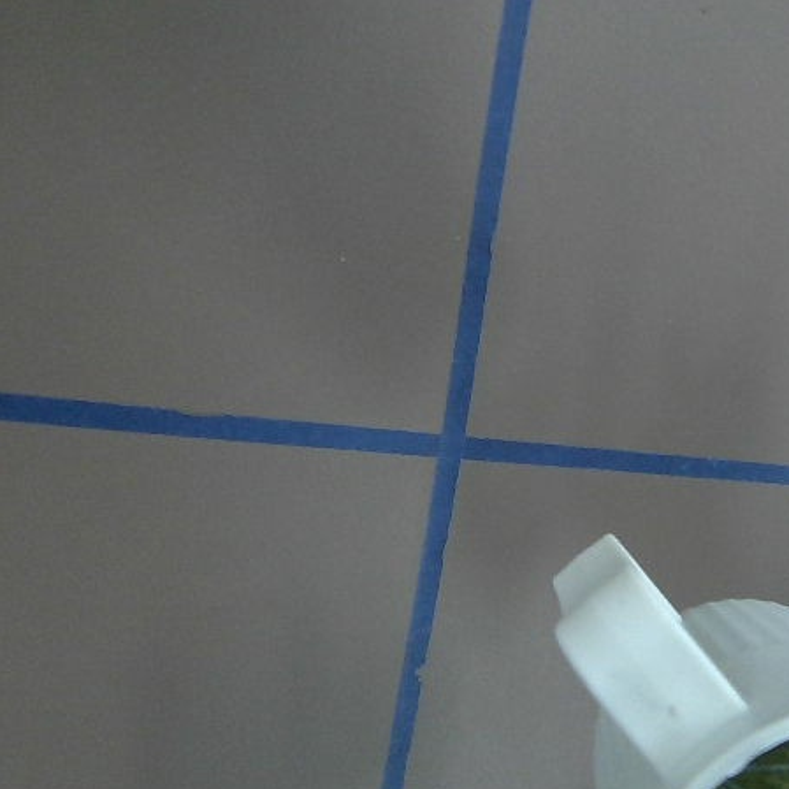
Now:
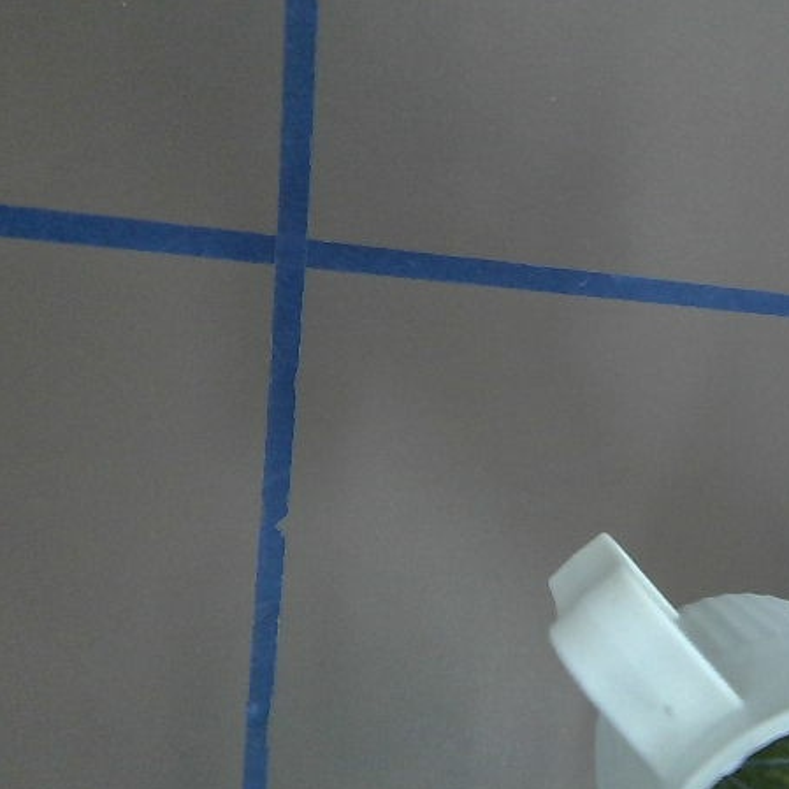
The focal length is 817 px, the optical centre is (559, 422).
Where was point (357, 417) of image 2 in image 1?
[491, 580]
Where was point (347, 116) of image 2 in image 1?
[505, 339]
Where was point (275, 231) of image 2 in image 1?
[439, 430]
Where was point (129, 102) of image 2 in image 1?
[337, 333]
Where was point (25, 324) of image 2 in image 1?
[235, 508]
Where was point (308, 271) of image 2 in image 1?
[463, 461]
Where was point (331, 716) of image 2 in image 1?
out of view
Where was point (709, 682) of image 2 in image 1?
moved
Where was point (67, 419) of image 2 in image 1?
[258, 584]
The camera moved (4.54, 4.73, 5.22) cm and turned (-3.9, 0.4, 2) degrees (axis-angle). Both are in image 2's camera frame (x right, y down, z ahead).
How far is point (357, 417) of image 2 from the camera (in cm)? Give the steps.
In image 1: (491, 580)
Lens distortion: small
Without the rotation = (491, 580) rotated by (3.9, -0.4, -2) degrees = (491, 525)
Parallax in x = 491 − 357 = 134 px
Pixels from centre = 491 − 559 = -68 px
Depth = (focal length × move right − pixels from centre × move ahead) / parallax = (817 × 4.54 − (-68) × 5.22) / 134 = (3709.18 − (-354.96)) / 134 = 4064.14 / 134 = 30.3 cm
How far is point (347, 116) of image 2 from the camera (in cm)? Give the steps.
In image 1: (505, 339)
Lens distortion: small
Without the rotation = (505, 339) rotated by (3.9, -0.4, -2) degrees = (495, 284)
Parallax in y = 284 − 116 = 168 px
Pixels from centre = 284 − 422 = -138 px
Depth = (focal length × move down − pixels from centre × move ahead) / parallax = (817 × 4.73 − (-138) × 5.22) / 168 = (3864.41 − (-720.36)) / 168 = 4584.77 / 168 = 27.3 cm
